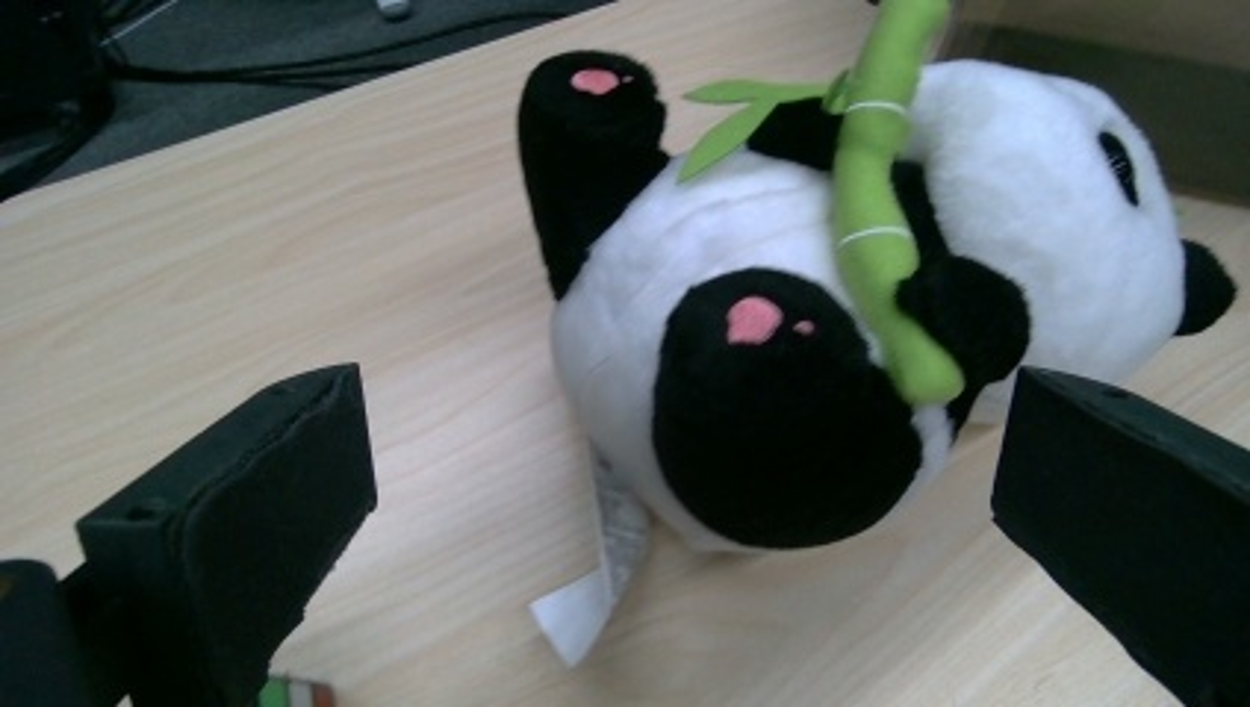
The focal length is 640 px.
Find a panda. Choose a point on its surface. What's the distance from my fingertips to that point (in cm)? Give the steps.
Where the fingertips would meet: pixel (679, 396), depth ≈ 11.4 cm
Panda: pixel (753, 425), depth ≈ 13.3 cm
Ahead = object depth − fingertip depth = 13.3 − 11.4 = 1.9 cm
Right of the fingertips ≈ 1.7 cm
Down from the fingertips ≈ 0.7 cm
Straight-line distance = √(ahead² + right² + down²) = √(1.9² + 1.7² + 0.7²) = 2.6 cm
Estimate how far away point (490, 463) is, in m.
0.25
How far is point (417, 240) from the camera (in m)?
0.31
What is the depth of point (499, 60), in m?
0.39
